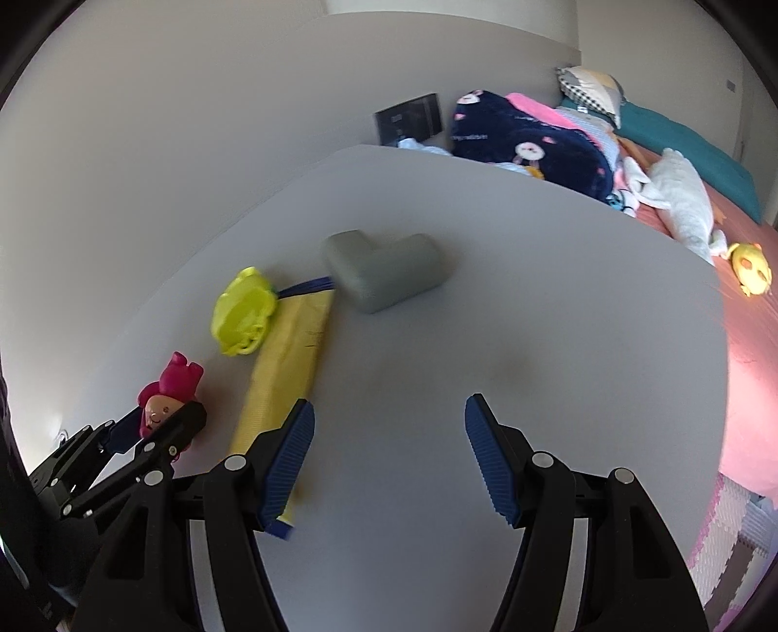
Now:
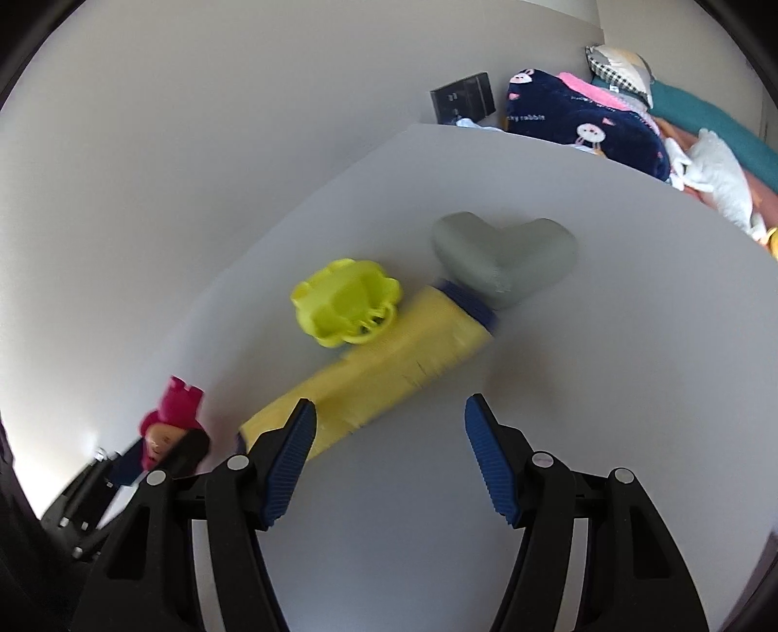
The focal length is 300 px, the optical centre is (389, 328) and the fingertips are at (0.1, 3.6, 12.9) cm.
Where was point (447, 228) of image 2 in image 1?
[332, 245]
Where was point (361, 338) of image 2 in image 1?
[249, 348]
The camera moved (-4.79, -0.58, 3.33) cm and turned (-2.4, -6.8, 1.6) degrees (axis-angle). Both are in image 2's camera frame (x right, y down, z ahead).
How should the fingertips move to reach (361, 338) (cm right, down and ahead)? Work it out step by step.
In image 1: (249, 348)
Lens distortion: too large to triangulate
Depth ≈ 14.3 cm
Right of the camera = (x − centre x) × depth / focal length = (361 − 389) × 14.3 / 300 = -1.3 cm
Down from the camera = (y − centre y) × depth / focal length = (338 − 328) × 14.3 / 300 = 0.5 cm
Offset = (right, down, depth) − fingertips = (-1.3, 0.5, 14.3) − (0.1, 3.6, 12.9) = (-1.4, -3.1, 1.4) cm
Between the fingers? no
